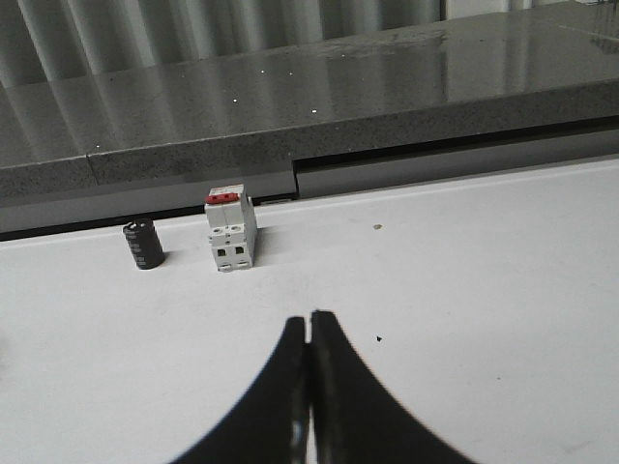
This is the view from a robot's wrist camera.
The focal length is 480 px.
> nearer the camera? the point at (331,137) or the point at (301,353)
the point at (301,353)
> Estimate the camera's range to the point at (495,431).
28.1 cm
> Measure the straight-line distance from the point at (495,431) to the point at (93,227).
51.6 cm
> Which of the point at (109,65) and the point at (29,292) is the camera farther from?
the point at (109,65)
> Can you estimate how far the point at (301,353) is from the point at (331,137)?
45.2 cm
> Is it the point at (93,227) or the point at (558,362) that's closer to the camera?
the point at (558,362)
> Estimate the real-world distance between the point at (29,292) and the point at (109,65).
67.4 cm
